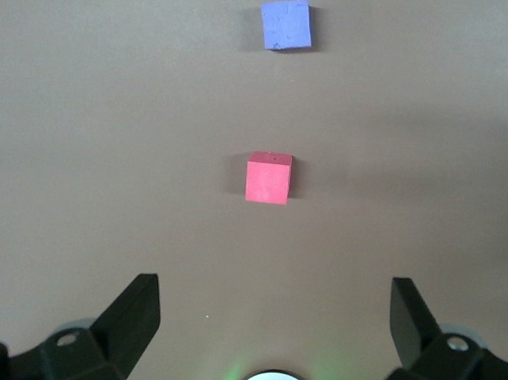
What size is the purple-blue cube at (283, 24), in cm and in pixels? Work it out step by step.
Actual size ≈ 6.0 cm
Endpoints: (263, 26), (309, 22)
Size in pixels = √((309 − 263)² + (26 − 22)²) = 46 px
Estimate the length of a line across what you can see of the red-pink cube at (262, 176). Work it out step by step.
Actual size ≈ 6.1 cm
Endpoints: (247, 174), (289, 180)
Size in pixels = √((289 − 247)² + (180 − 174)²) = 42 px
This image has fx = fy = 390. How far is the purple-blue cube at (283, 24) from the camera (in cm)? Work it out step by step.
Distance from the camera = focal length × actual size / size in pixels = 390 × 6.0 / 46 = 50.9 cm
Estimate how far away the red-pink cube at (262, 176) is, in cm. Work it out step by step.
Distance from the camera = focal length × actual size / size in pixels = 390 × 6.1 / 42 = 56.6 cm
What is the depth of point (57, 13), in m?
0.57
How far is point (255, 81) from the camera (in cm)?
58.8
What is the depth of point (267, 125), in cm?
60.2
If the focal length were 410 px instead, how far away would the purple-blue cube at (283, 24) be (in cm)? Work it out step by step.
Distance from the camera = focal length × actual size / size in pixels = 410 × 6.0 / 46 = 53.5 cm
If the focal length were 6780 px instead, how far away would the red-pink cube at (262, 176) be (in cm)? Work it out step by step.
Distance from the camera = focal length × actual size / size in pixels = 6780 × 6.1 / 42 = 984.7 cm
